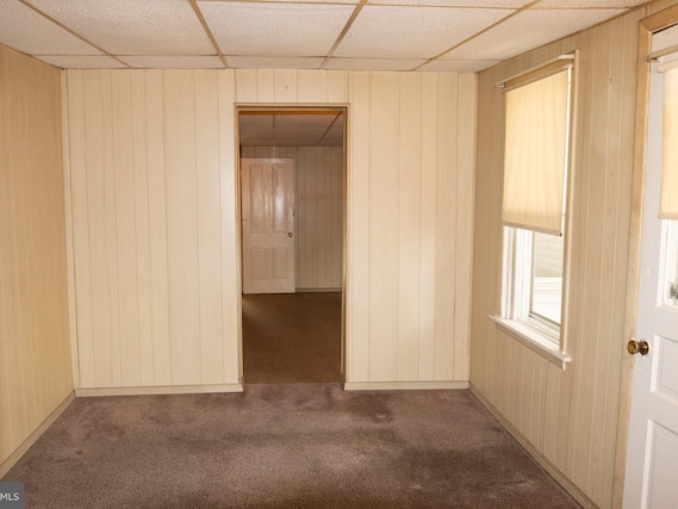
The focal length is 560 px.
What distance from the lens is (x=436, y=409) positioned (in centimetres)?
419

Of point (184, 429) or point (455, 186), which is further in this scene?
point (455, 186)

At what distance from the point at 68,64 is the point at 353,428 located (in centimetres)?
325

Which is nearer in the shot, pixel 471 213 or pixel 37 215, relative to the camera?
pixel 37 215

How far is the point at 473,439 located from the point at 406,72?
2716mm

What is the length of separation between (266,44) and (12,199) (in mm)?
1789

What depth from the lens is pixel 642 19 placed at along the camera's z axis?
98.0 inches

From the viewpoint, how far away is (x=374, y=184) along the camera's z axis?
14.4 feet

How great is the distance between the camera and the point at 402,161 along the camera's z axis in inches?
173

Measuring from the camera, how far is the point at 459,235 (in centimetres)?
451

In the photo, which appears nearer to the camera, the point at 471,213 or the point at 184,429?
the point at 184,429

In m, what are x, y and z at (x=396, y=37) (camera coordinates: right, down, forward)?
(0.33, -1.25, 3.22)

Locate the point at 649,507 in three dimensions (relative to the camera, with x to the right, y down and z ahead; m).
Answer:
(1.36, 1.10, 2.48)

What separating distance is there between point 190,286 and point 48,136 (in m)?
1.48

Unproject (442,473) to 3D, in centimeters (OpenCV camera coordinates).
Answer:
(60, 126, 323)

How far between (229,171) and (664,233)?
2.98m

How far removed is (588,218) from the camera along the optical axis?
2.93m

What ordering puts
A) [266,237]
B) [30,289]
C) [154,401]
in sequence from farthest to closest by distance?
1. [266,237]
2. [154,401]
3. [30,289]

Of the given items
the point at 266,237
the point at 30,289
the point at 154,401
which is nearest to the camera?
the point at 30,289

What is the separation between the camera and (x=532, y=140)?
344 cm

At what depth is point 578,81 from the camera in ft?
9.71

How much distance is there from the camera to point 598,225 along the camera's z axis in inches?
112

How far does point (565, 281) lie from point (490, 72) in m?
1.81
